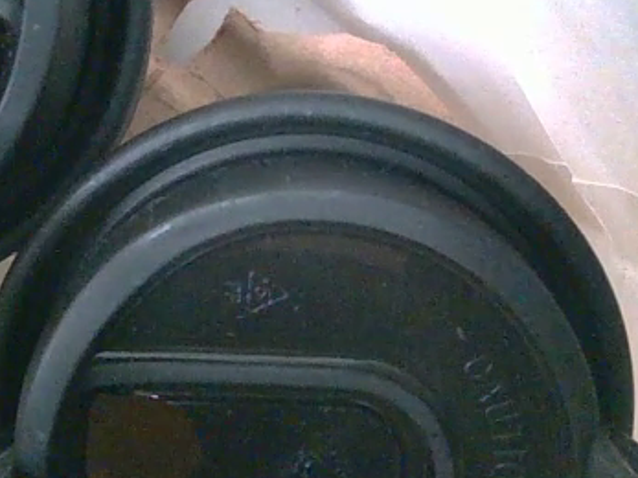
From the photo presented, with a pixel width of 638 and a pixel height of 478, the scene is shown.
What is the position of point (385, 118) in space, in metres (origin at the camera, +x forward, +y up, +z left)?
(0.095, 0.016, -0.009)

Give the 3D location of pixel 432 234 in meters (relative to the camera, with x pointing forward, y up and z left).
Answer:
(0.084, 0.001, -0.013)

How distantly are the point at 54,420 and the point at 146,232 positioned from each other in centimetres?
2.5

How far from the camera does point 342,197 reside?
82mm

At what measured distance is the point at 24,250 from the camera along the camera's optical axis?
10.0 centimetres

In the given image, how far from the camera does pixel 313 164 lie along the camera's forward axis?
8.8 cm

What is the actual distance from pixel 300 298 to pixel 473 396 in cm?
2.5

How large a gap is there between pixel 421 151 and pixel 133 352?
0.148 feet

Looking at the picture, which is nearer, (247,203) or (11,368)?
(247,203)

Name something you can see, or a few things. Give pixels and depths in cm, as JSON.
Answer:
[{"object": "black lid", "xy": [317, 443], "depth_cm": 9.2}]

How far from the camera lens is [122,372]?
8.6cm

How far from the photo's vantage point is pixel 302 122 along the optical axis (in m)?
0.095

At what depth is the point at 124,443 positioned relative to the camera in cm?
9.0

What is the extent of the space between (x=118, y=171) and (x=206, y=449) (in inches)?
1.50

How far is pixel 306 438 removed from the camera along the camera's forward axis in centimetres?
9.2

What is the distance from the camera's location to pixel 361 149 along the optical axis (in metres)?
0.095
